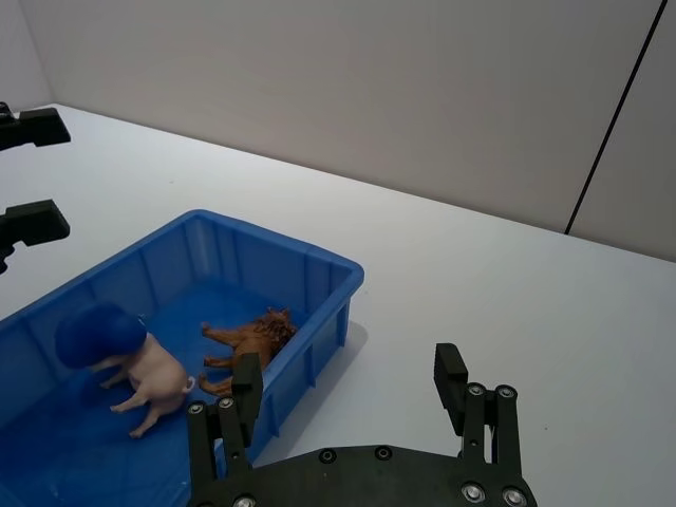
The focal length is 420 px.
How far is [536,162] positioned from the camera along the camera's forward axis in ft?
1.60

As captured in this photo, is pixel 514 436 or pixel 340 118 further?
pixel 340 118

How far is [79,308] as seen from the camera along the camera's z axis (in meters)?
0.30

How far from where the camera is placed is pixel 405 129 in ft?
1.78

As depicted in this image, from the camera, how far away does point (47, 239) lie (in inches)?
7.45

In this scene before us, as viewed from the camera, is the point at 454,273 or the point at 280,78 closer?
the point at 454,273

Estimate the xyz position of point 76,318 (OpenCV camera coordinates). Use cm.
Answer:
(-17.1, 4.3, 27.2)

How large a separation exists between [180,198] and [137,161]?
5.80 inches

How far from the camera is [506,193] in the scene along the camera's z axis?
0.53m

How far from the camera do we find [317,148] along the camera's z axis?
0.62 metres

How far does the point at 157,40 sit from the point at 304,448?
652 mm

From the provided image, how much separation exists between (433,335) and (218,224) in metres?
0.22

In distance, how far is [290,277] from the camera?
36.2 centimetres

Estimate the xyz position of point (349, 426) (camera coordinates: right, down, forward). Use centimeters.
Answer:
(0.9, 12.2, 29.4)

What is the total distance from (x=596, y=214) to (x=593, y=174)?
0.164ft

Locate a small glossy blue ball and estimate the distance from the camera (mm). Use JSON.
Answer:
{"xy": [98, 334], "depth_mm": 269}

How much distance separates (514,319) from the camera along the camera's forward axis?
387mm

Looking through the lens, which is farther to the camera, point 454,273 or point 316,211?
point 316,211
